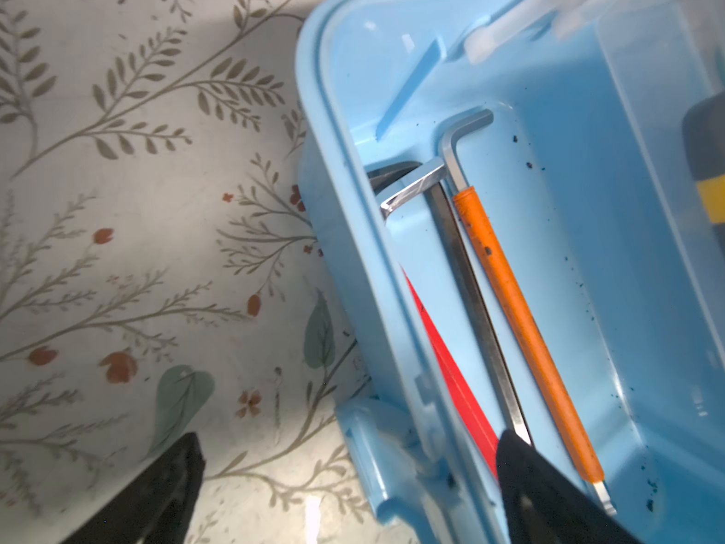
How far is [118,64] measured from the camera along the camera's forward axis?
122 mm

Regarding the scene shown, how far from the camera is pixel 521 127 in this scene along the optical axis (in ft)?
0.593

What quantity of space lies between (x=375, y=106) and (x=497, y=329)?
0.119 meters

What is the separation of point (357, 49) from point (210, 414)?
13.3cm

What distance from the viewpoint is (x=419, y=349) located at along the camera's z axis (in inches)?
3.07

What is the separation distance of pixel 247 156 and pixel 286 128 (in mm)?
23

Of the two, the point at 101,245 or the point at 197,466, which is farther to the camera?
the point at 101,245

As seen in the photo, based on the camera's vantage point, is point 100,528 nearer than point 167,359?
Yes

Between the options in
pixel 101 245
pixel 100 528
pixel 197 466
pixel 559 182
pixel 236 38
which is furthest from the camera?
pixel 559 182

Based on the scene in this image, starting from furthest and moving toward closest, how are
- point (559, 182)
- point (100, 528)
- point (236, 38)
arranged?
point (559, 182), point (236, 38), point (100, 528)

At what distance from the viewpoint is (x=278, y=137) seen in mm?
142

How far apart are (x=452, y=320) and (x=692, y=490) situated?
0.161m

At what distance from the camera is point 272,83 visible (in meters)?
0.143

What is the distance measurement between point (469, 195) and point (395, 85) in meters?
0.059

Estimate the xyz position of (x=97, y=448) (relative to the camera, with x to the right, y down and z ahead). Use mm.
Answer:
(-96, 60, 108)

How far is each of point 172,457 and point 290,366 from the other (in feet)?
0.189

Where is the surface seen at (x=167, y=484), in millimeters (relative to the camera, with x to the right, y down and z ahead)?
(-49, 50, 76)

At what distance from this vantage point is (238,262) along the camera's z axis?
0.130 meters

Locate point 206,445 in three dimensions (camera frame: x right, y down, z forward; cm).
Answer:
(-6.2, 6.4, 12.0)

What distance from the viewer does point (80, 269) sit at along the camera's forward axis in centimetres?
11.1

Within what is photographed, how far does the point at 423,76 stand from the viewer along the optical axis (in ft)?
0.384

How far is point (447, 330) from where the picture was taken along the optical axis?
15.8 centimetres
